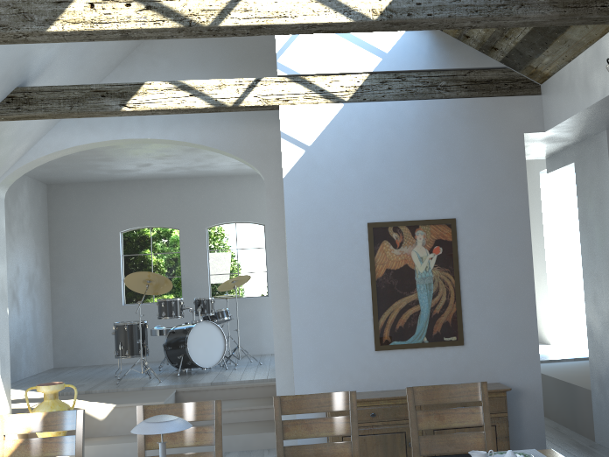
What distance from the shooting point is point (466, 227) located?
6.38 m

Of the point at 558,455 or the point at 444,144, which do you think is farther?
the point at 444,144

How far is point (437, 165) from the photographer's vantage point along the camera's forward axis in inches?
252

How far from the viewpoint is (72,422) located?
4.26m

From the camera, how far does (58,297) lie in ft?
41.4

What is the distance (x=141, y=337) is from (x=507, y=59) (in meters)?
5.82

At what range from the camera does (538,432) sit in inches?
247

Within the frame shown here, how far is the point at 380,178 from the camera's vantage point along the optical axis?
6.39 meters

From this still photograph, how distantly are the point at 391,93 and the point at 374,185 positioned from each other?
0.79 m

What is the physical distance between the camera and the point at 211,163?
1143 cm

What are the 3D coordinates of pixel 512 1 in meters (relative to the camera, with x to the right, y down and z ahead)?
(1.22, -1.33, 4.50)

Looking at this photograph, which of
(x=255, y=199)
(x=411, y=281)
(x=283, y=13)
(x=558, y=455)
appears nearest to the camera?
(x=558, y=455)

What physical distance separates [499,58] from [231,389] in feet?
16.1

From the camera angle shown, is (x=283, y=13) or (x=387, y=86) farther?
(x=387, y=86)

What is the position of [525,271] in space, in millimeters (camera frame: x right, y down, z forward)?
(1836, 360, 6364)

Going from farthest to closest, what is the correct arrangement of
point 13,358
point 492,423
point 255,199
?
point 255,199 > point 13,358 > point 492,423

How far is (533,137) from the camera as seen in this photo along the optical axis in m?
6.65

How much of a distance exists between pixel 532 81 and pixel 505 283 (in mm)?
1722

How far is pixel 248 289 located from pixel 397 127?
6.85m

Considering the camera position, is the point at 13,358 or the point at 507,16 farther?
the point at 13,358

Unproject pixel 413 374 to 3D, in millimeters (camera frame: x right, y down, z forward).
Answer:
(889, 1189, 6280)

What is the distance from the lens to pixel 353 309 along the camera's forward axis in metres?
6.31

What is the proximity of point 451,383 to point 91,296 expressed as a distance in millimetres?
7846
